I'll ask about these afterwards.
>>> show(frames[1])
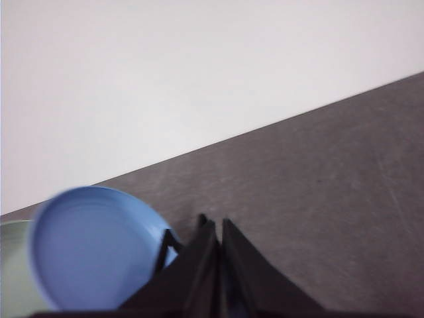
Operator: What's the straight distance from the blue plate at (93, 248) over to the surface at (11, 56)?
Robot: 57.5 cm
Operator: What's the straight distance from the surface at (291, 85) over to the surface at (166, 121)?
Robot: 31.3 cm
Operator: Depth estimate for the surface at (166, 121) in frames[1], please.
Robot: 74.8 cm
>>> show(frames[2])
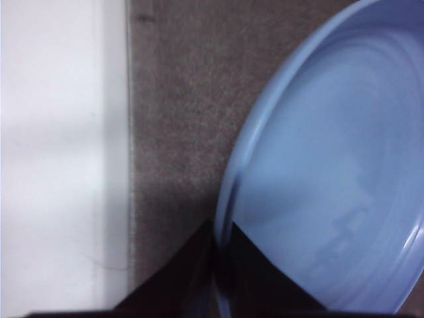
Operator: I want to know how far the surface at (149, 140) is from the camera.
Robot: 15.9 cm
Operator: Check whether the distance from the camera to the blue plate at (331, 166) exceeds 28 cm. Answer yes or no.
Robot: No
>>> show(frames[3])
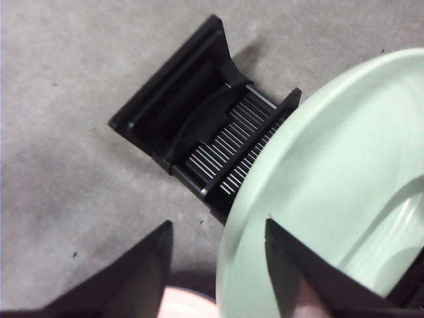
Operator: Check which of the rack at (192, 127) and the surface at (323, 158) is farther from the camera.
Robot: The rack at (192, 127)
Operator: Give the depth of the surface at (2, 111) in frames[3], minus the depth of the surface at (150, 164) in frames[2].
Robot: 16.1 cm
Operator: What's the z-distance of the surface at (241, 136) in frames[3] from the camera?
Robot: 27.5 cm
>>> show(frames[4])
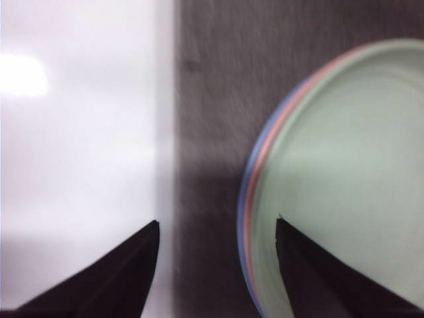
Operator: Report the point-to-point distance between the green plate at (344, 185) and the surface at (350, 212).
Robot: 2.0 cm
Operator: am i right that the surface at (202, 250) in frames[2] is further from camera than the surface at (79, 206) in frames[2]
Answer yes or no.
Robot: No
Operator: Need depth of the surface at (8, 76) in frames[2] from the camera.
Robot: 13.5 cm
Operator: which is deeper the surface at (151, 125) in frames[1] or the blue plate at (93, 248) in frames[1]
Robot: The surface at (151, 125) in frames[1]
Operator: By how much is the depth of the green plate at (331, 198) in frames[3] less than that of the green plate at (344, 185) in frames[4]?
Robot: 3.0 cm
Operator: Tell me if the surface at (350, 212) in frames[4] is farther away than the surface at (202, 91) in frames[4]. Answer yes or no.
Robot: Yes
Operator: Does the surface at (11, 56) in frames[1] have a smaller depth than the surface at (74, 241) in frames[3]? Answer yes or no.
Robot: No
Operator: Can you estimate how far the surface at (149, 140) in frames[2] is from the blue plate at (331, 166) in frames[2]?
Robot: 10.0 cm
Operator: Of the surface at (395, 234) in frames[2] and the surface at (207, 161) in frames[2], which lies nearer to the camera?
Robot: The surface at (207, 161) in frames[2]
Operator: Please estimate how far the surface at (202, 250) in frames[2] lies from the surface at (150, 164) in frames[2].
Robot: 7.6 cm
